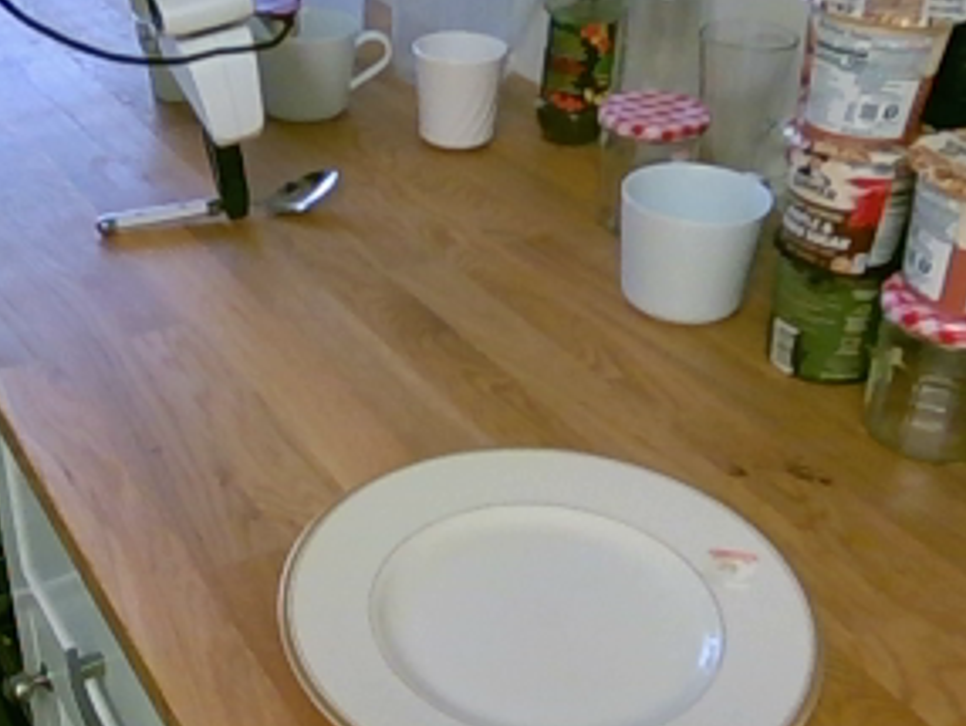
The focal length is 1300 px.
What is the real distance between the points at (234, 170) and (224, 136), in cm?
10.5
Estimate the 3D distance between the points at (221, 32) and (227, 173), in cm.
14.6
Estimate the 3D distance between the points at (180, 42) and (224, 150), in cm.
12.5
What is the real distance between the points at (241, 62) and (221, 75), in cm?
1.6
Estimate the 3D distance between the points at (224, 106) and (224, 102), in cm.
0.2
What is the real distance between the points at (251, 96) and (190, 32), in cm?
5.9
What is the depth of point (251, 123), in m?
0.89
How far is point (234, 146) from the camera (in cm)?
98.5
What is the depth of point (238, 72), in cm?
87.6
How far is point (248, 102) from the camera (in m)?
0.89
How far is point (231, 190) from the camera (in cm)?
101.1
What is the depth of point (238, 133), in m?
0.90
